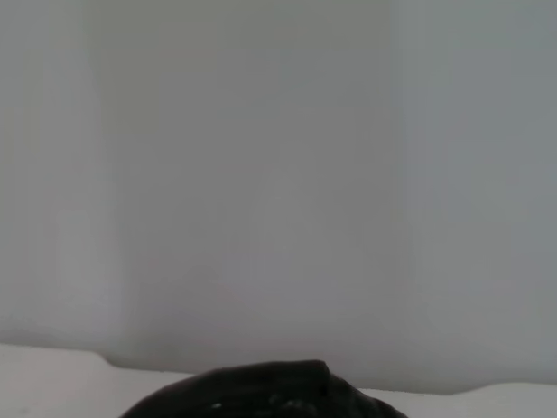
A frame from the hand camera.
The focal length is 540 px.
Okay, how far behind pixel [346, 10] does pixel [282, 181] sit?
6.9 centimeters
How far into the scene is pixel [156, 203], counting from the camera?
50.8 centimeters
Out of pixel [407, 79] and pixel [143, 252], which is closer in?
pixel [407, 79]
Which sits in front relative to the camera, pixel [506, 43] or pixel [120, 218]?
pixel [506, 43]
